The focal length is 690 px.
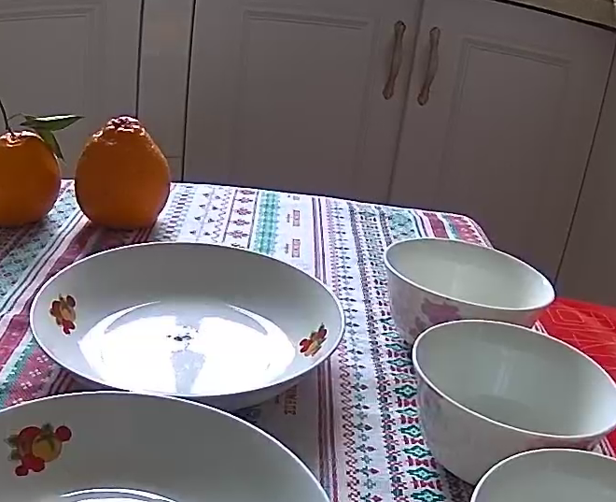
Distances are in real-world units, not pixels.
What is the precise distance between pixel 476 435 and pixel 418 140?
1019 millimetres

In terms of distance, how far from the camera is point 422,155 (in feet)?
4.188

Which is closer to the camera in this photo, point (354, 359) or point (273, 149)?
point (354, 359)

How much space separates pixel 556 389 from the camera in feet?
1.176

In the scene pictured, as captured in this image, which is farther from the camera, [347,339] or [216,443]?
[347,339]

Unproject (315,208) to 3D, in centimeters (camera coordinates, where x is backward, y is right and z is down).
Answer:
(-67.6, 0.7, -4.1)

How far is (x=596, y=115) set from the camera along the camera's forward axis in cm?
125.4

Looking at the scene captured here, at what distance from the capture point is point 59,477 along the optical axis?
28.5 cm

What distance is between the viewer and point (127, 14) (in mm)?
1134

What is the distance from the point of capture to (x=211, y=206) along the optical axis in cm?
65.0

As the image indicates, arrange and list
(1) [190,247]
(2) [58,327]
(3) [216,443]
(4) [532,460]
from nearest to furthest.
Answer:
1. (4) [532,460]
2. (3) [216,443]
3. (2) [58,327]
4. (1) [190,247]

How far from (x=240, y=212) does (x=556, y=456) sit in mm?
430

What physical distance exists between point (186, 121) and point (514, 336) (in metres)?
0.950

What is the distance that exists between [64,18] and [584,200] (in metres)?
1.016

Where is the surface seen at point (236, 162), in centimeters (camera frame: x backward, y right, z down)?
(-126.1, -12.8, -16.4)

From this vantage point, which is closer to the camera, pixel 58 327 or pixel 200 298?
pixel 58 327

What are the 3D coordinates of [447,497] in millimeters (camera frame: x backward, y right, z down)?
(-314, 67, 117)

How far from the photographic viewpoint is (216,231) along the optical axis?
1.954ft

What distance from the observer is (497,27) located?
3.888ft

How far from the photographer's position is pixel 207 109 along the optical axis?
1216 millimetres

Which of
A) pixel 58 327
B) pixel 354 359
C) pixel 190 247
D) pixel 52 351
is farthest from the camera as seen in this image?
pixel 190 247

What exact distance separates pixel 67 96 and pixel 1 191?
2.281 ft
